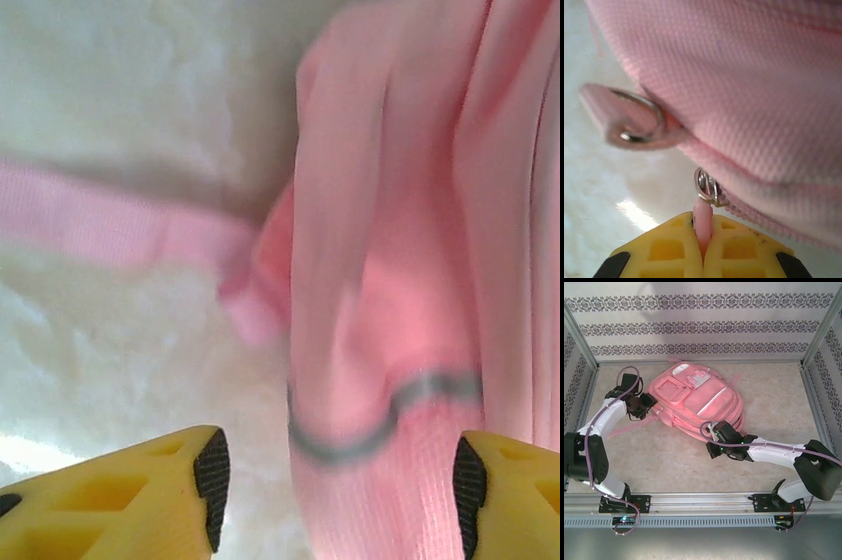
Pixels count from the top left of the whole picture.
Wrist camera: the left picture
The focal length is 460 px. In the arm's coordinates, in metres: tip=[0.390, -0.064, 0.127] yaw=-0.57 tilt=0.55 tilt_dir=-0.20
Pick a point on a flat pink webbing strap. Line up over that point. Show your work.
Flat pink webbing strap: at (88, 221)
Spot straight below the gripper: (203, 303)
Error right in the picture ≈ -0.038 m
Error up in the picture ≈ 0.037 m
Picture right, in the arm's axes = (cos(yaw), sin(yaw)) = (cos(-0.57), sin(-0.57)) = (0.842, -0.540)
Picture up, in the arm's axes = (-sin(yaw), cos(yaw)) = (0.540, 0.842)
Move = error right × picture right + error up × picture up = -0.038 × (0.842, -0.540) + 0.037 × (0.540, 0.842) = (-0.012, 0.052) m
Goal = tip + move = (0.390, -0.064) + (-0.012, 0.052) = (0.378, -0.012) m
Distance to move = √((-0.012)² + 0.052²) = 0.053 m
Already lined up (within 0.02 m)? 0.053 ≥ 0.02, so no
